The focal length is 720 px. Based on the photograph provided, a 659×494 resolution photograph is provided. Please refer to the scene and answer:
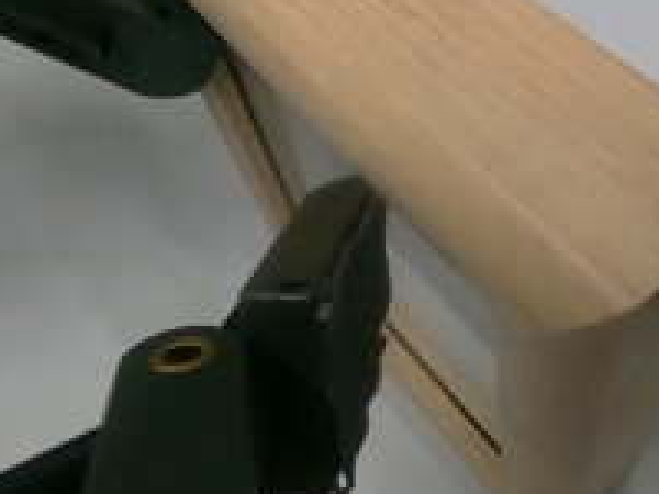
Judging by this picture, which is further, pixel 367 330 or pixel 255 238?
pixel 255 238

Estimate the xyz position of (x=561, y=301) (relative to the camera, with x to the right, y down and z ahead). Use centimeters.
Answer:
(2.3, 0.5, 6.8)

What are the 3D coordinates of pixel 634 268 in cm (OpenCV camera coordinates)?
(3.0, 0.2, 6.7)

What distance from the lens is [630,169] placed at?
0.07 meters

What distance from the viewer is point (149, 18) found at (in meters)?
0.13

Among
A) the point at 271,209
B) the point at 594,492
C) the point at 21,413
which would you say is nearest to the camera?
the point at 594,492

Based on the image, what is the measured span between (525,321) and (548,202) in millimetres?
12

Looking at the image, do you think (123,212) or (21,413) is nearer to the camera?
(21,413)

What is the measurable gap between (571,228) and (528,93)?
1.8 cm

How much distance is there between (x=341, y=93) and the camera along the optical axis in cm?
8.3

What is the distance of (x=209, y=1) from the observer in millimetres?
98

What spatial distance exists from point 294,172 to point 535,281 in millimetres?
92

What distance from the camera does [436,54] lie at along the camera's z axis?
8.3 centimetres

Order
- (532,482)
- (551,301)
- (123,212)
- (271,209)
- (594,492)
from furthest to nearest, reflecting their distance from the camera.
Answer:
(123,212) > (271,209) > (594,492) > (532,482) > (551,301)

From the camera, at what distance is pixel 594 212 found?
7.0 cm

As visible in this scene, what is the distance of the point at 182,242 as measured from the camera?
232 mm

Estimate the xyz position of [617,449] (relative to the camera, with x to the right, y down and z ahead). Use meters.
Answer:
(0.050, 0.035, 0.119)

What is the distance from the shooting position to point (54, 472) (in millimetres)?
72

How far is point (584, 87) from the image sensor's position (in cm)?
7.8

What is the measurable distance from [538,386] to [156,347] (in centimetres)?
4.1

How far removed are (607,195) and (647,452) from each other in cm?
12.2

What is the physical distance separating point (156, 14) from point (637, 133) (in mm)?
86

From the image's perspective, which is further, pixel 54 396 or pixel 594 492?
pixel 54 396
